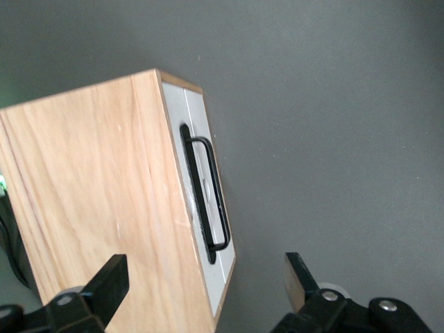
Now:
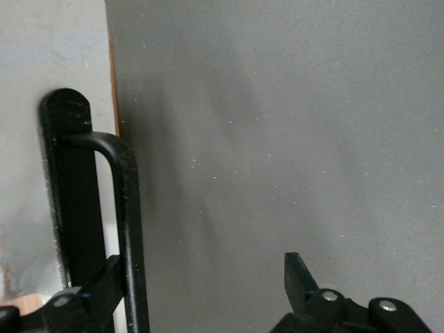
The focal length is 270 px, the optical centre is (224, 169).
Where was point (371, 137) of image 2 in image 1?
[353, 116]
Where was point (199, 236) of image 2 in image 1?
[270, 193]
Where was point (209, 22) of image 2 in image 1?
[259, 75]
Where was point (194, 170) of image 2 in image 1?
[261, 154]
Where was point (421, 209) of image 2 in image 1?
[386, 147]
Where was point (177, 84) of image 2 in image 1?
[245, 109]
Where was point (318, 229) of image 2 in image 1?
[337, 171]
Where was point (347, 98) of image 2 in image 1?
[337, 100]
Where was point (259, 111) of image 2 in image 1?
[293, 115]
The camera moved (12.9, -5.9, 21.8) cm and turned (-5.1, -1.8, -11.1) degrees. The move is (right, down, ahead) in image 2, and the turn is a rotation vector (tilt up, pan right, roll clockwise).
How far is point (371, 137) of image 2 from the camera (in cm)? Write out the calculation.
Match in image 1: (353, 116)
Lens distortion: small
With the camera's turn undone = (353, 116) rotated by (5.1, 1.8, 11.1) degrees = (376, 117)
Parallax in y = 117 − 137 = -20 px
Pixels from centre = 117 − 169 = -52 px
Depth = (focal length × move down − pixels from centre × move ahead) ÷ parallax = (270 × (-5.9) − (-52) × 21.8) ÷ (-20) = (-1593 − (-1133.6)) ÷ (-20) = -459.4 ÷ (-20) = 23.0 cm
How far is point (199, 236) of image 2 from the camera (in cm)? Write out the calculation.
Match in image 1: (270, 193)
Lens distortion: small
With the camera's turn undone = (270, 193) rotated by (5.1, 1.8, 11.1) degrees = (275, 178)
Parallax in x = 275 − 199 = 76 px
Pixels from centre = 275 − 224 = 51 px
Depth = (focal length × move right − pixels from centre × move ahead) ÷ parallax = (270 × 12.9 − 51 × 21.8) ÷ 76 = (3483 − 1111.8) ÷ 76 = 2371.2 ÷ 76 = 31.2 cm
